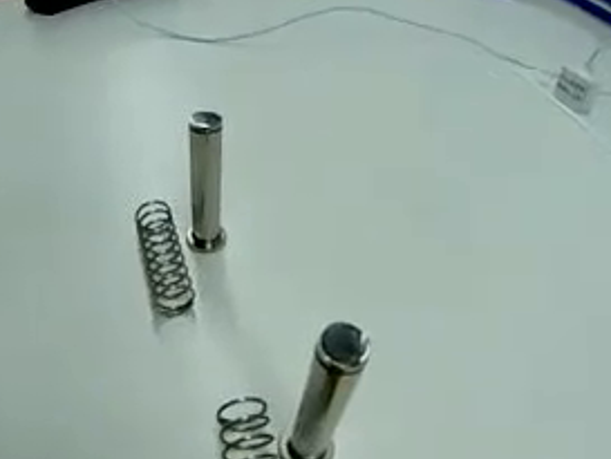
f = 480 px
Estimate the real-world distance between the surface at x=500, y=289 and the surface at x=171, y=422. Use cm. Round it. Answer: 15 cm
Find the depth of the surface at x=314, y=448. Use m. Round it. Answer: 0.12 m
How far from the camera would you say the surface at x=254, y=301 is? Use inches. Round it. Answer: 7 in
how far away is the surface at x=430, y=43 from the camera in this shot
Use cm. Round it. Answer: 46 cm
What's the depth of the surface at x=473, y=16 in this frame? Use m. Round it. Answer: 0.63 m
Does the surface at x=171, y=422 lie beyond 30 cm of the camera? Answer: no
